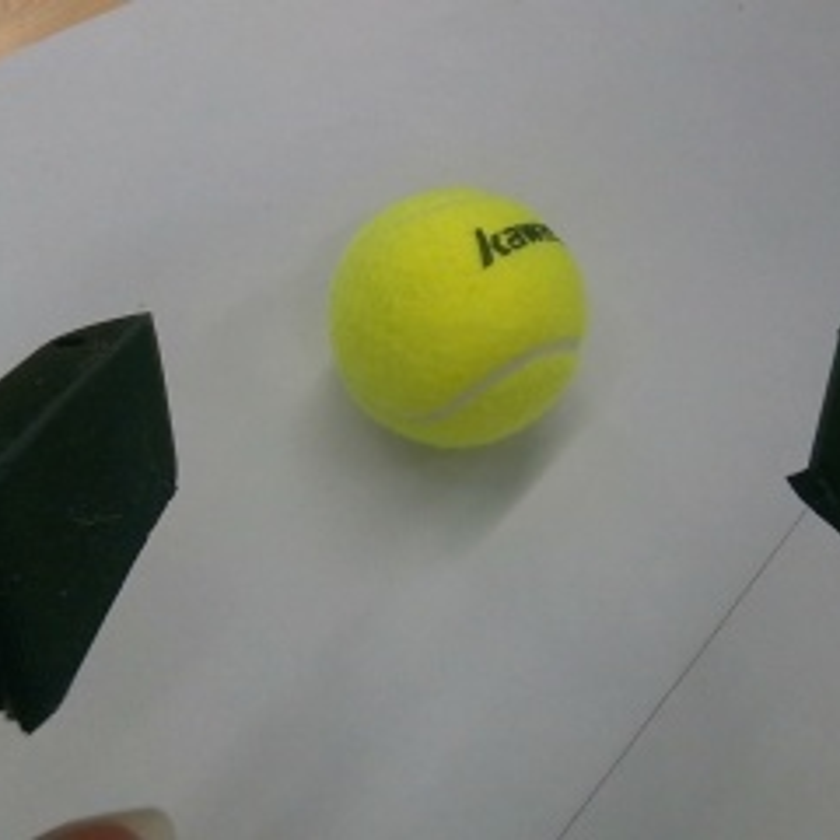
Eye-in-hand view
To fit around the ball, the fingers should spread 6.2 centimeters.
The ball lies at roughly 16.7 centimeters from the camera.
